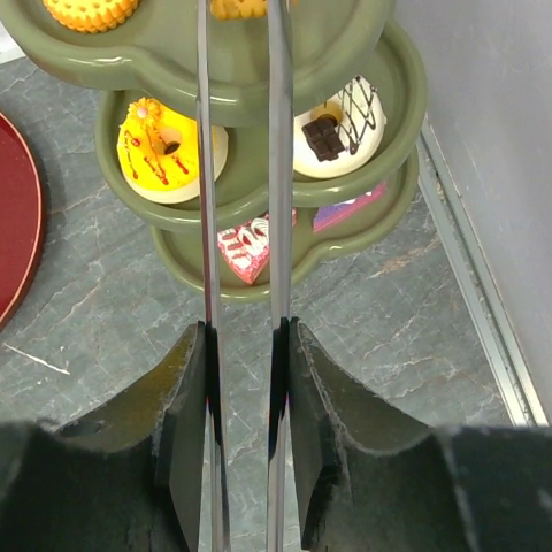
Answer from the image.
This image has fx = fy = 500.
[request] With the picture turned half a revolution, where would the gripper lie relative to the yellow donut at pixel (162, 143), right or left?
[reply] left
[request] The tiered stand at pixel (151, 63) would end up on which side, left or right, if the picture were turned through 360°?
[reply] left
